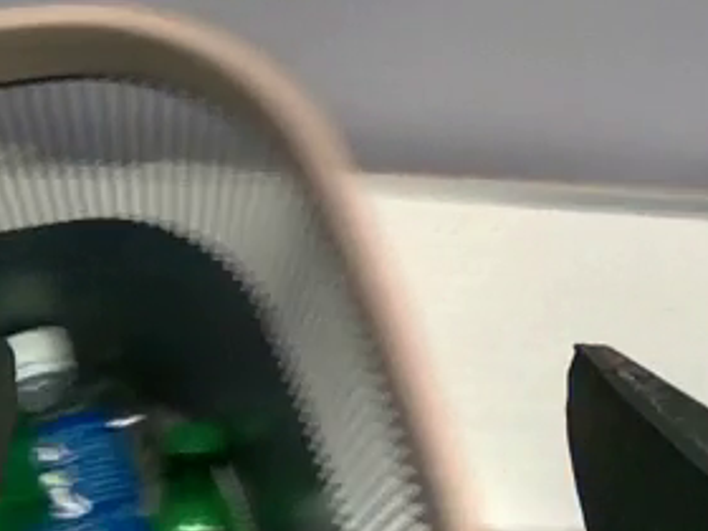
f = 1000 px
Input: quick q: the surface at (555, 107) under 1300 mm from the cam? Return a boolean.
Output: True
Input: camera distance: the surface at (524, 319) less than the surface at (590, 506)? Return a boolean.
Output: False
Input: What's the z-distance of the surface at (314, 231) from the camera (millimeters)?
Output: 301 mm
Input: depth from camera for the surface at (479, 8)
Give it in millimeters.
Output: 534 mm
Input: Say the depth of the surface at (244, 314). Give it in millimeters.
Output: 385 mm
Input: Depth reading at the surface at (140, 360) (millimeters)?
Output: 450 mm
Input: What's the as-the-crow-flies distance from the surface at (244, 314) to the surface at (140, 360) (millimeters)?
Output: 88 mm
